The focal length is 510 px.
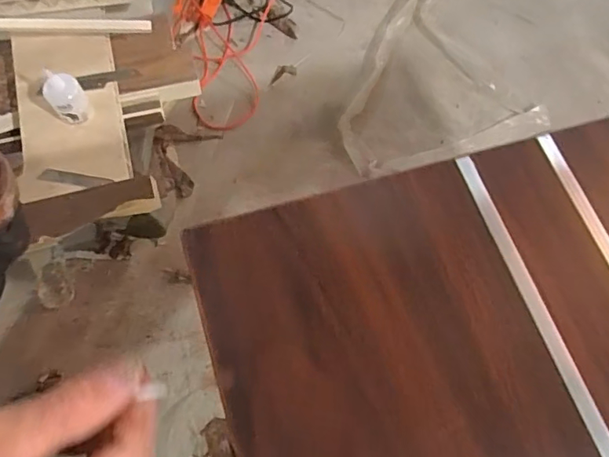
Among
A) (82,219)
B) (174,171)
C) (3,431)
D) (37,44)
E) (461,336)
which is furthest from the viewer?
(174,171)

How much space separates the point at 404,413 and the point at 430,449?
17mm

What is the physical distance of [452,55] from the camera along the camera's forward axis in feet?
4.813

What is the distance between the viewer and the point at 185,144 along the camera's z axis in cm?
122.1

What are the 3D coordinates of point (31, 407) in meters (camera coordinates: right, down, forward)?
(-0.108, 0.070, 0.203)

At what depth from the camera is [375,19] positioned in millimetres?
1408

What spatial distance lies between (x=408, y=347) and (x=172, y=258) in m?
0.935

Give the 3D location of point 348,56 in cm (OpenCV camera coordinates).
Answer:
(11.6, -45.7, 134.1)

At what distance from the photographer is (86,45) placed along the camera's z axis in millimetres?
790

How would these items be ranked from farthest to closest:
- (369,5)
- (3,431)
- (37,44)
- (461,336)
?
(369,5) > (37,44) > (461,336) > (3,431)

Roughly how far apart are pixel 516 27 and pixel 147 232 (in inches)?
48.24

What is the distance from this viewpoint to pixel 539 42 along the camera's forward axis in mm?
1524

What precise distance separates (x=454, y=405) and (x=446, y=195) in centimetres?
9.9

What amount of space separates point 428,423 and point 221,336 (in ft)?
0.310

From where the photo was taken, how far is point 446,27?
1452 millimetres

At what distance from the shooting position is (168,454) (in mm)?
952

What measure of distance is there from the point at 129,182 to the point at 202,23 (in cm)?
80.9

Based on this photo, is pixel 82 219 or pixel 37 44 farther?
pixel 37 44

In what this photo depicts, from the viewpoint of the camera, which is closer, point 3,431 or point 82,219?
point 3,431

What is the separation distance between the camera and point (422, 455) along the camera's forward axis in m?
0.215

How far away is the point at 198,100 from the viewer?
124.3 centimetres

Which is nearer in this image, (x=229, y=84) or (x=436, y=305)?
(x=436, y=305)

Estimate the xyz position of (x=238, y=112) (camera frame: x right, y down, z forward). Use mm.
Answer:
(-160, -283, 1232)
